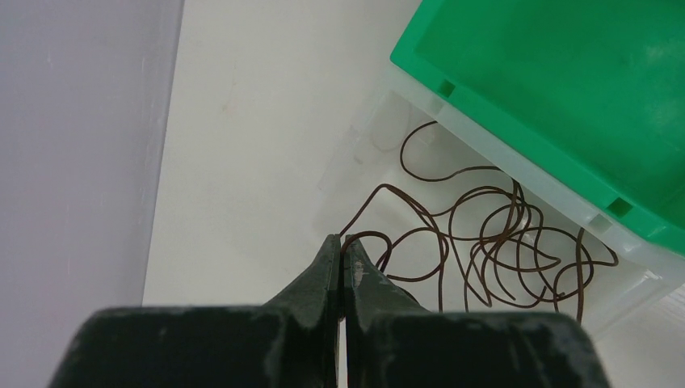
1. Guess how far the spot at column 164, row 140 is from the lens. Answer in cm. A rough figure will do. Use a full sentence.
The distance between the camera and the spot at column 164, row 140 comes out to 42 cm.
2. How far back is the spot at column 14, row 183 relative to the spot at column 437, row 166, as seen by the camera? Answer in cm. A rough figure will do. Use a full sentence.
The depth of the spot at column 14, row 183 exceeds that of the spot at column 437, row 166 by 9 cm.
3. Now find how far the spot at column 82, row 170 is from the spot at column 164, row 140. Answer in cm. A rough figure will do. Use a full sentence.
The actual distance between the spot at column 164, row 140 and the spot at column 82, row 170 is close to 9 cm.
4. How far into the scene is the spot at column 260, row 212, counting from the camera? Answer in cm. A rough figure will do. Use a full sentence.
In this image, the depth of the spot at column 260, row 212 is roughly 36 cm.
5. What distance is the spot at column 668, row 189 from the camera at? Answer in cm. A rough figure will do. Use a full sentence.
The spot at column 668, row 189 sits 19 cm from the camera.
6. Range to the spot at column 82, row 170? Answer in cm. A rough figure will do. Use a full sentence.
The depth of the spot at column 82, row 170 is 38 cm.
